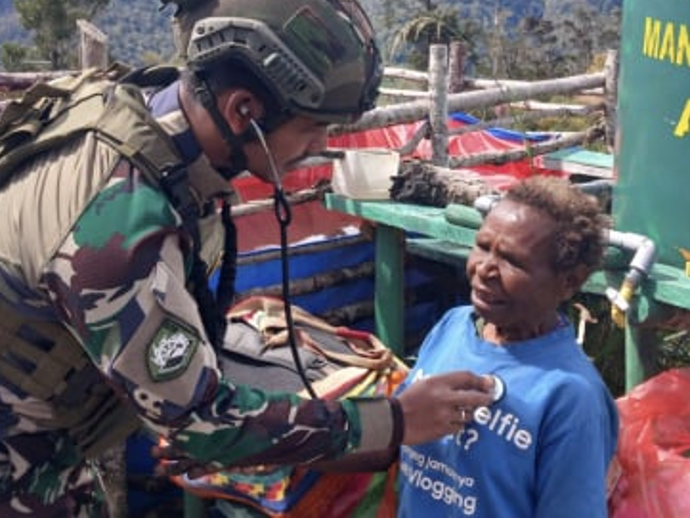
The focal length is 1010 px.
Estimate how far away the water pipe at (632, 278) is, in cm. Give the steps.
Endpoints: (619, 230), (621, 327)
Real size ≈ 25.2 cm
Apparent size = √((621 - 619)² + (327 - 230)²) = 97 px
Depth = focal length × real size / apparent size = 1010 × 25.2 / 97 = 262.4 cm
